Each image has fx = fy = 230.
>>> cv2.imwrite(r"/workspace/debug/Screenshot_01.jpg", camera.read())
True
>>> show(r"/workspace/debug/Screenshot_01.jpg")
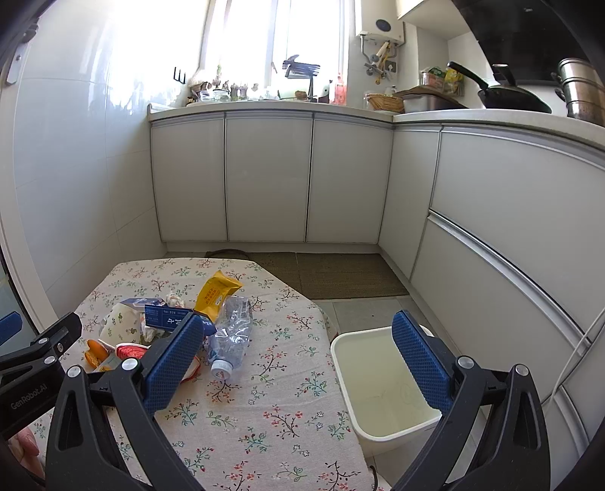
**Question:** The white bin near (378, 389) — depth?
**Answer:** 50.7 centimetres

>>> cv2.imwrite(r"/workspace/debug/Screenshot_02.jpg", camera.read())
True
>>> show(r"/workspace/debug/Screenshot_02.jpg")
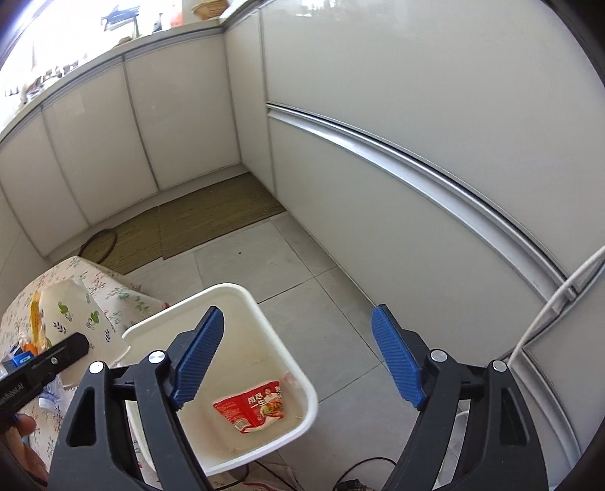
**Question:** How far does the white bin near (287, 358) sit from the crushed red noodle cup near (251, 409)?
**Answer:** 22.3 centimetres

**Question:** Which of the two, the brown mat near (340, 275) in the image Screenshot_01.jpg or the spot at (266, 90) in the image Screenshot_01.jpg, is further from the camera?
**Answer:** the spot at (266, 90) in the image Screenshot_01.jpg

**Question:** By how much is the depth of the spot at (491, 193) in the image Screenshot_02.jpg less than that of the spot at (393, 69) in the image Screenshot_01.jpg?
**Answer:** 105.3 centimetres

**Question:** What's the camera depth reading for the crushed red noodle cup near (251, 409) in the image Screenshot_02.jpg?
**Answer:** 35.3 centimetres

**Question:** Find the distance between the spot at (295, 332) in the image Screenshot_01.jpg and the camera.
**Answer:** 42.5 centimetres

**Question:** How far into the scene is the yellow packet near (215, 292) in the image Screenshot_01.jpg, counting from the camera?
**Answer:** 47.3 centimetres

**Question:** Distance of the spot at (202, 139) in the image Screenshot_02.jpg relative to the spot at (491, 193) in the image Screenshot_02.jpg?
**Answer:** 99.7 centimetres

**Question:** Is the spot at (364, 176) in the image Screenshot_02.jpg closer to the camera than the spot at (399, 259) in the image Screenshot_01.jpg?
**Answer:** yep

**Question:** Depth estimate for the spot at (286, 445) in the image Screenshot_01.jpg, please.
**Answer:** 22.4 centimetres

